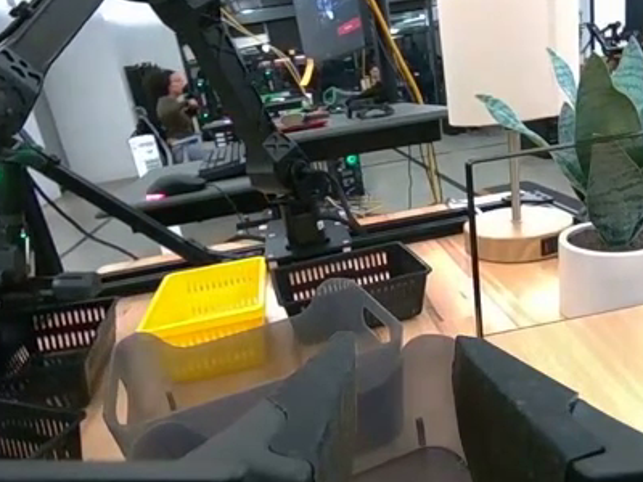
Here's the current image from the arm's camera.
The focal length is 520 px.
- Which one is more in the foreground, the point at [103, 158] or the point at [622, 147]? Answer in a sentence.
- The point at [622, 147] is in front.
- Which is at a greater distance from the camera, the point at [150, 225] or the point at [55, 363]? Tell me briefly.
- The point at [150, 225], by depth.
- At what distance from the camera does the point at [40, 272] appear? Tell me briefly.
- Roughly 27.9 inches.
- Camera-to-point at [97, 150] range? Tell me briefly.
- 166.2 inches or so.
